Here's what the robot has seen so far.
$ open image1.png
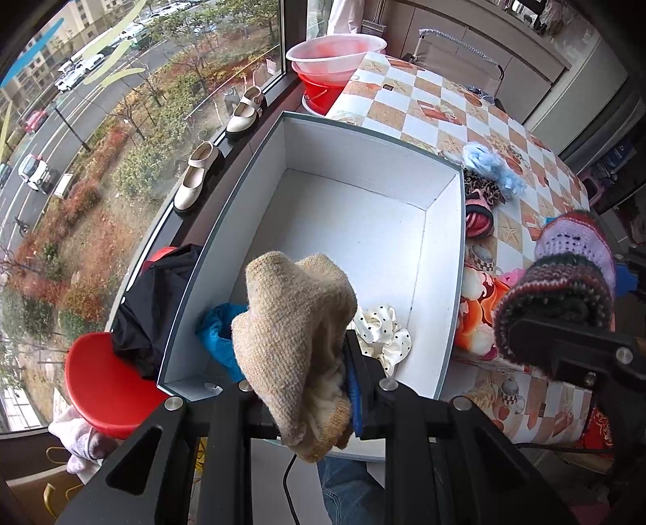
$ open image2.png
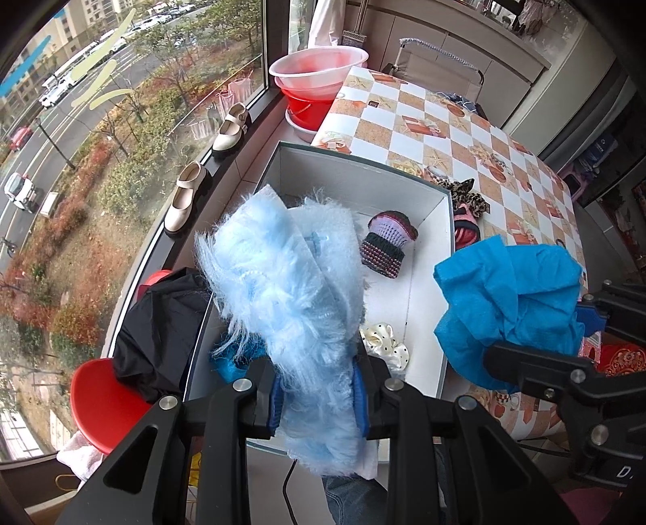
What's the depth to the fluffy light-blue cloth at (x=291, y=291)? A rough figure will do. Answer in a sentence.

From where the picture was taken, the fluffy light-blue cloth at (x=291, y=291) is about 0.08 m away.

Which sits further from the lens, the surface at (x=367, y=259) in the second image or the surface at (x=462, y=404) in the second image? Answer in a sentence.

Of the surface at (x=462, y=404) in the second image and the surface at (x=367, y=259) in the second image, the one with the larger depth is the surface at (x=367, y=259) in the second image.

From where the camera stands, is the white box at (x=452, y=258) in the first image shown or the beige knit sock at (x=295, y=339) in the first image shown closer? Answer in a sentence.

Between the beige knit sock at (x=295, y=339) in the first image shown and the white box at (x=452, y=258) in the first image shown, the nearer to the camera turns out to be the beige knit sock.

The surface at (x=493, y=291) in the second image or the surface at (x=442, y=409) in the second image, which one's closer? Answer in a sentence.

The nearer to the camera, of the surface at (x=442, y=409) in the second image and the surface at (x=493, y=291) in the second image, is the surface at (x=442, y=409) in the second image.

